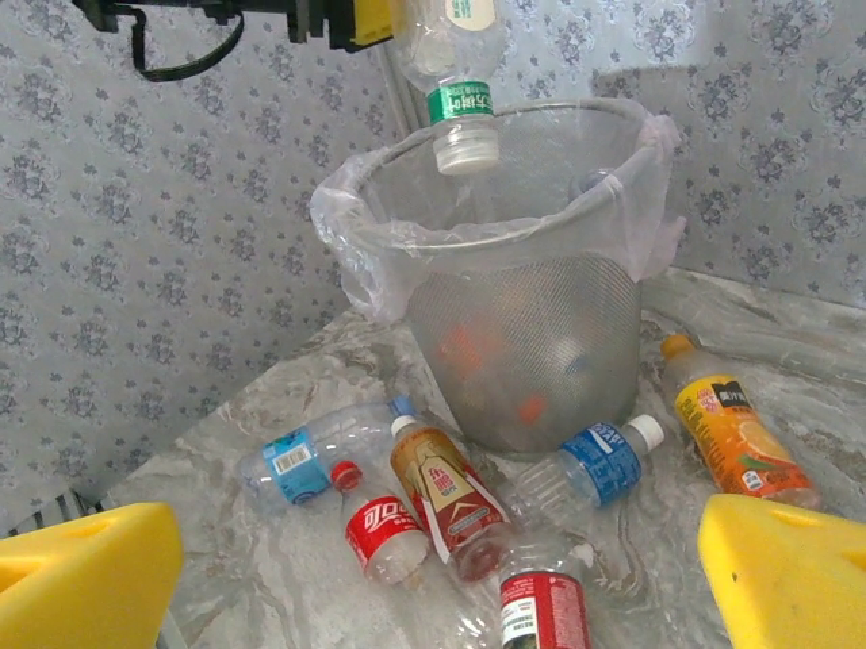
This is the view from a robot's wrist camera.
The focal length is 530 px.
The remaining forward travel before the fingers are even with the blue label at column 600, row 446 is 29.7 centimetres.
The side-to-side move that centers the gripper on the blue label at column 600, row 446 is 14.3 centimetres right.
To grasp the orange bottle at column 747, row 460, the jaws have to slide right.
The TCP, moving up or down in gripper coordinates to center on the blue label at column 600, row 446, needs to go 21.7 centimetres down.
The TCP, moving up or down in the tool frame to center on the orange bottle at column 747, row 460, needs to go 20.1 centimetres down.
